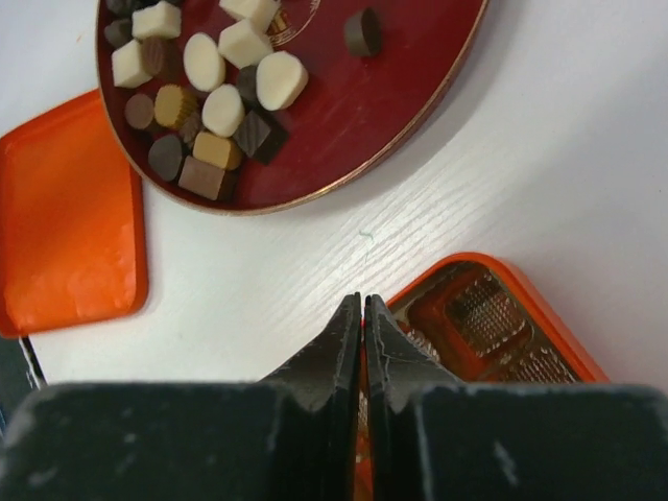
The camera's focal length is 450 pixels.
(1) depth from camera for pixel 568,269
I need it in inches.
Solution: It's about 8.3 inches away.
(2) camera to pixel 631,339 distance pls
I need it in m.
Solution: Roughly 0.197 metres.
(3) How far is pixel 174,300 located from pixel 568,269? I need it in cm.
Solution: Roughly 26.1 centimetres.
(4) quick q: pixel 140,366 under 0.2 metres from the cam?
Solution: nope
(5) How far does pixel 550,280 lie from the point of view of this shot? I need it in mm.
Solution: Approximately 215 millimetres.
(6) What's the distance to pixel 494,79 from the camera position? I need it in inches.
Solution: The depth is 9.2 inches.
